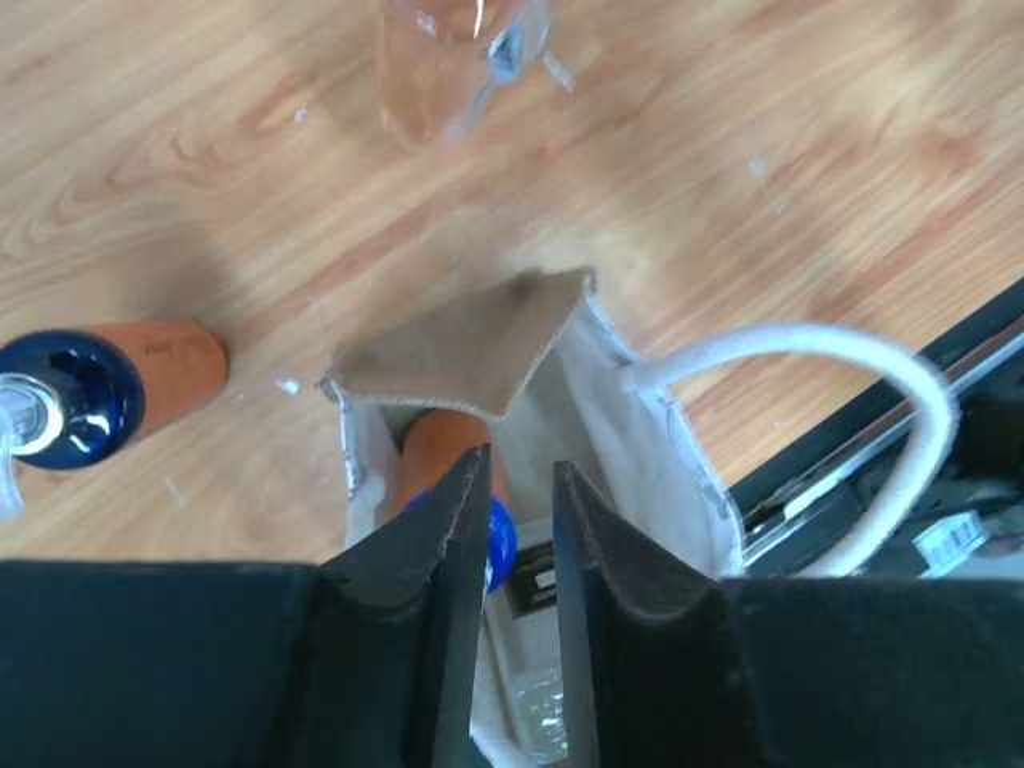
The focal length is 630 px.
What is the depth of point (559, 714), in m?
0.080
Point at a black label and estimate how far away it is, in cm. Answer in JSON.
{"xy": [532, 580], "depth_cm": 33.8}
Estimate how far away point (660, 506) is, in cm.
34.5
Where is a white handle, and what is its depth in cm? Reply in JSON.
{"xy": [922, 384], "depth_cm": 20.5}
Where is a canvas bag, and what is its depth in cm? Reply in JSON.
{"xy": [524, 352], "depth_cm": 26.4}
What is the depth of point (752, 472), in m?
0.446
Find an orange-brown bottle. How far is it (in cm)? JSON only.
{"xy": [93, 388], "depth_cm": 23.2}
